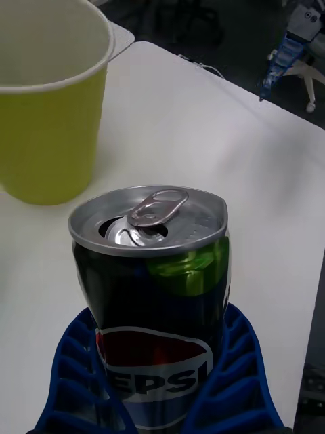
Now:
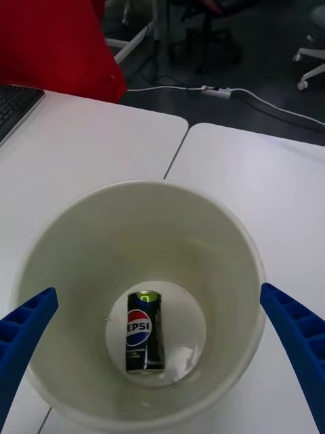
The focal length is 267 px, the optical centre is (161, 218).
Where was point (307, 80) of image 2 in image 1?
[271, 79]
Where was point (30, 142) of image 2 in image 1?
out of view
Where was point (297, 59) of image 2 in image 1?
[270, 58]
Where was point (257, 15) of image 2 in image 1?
[247, 8]
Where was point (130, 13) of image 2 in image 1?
out of view
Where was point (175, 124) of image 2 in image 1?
[123, 33]
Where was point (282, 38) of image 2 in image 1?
[262, 36]
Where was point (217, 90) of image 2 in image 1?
[190, 62]
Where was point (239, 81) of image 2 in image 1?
[213, 61]
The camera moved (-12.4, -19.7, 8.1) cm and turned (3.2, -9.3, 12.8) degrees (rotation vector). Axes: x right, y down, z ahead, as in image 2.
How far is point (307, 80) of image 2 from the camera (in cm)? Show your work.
Same point in image 1: (271, 79)
Lens distortion: small
Without the rotation = (271, 79) rotated by (-3.2, 9.3, -12.8) degrees = (286, 62)
Parallax in x = 286 − 307 = -21 px
Pixels from centre = 286 − 161 = 125 px
Depth = (focal length × move right − pixels from centre × move ahead) ÷ parallax = (267 × (-12.4) − 125 × 8.1) ÷ (-21) = (-3310.8 − 1012.5) ÷ (-21) = -4323.3 ÷ (-21) = 205.9 cm
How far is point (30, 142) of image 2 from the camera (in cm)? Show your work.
Same point in image 1: out of view, so can't triangulate
Estimated depth ≈ 67.0 cm
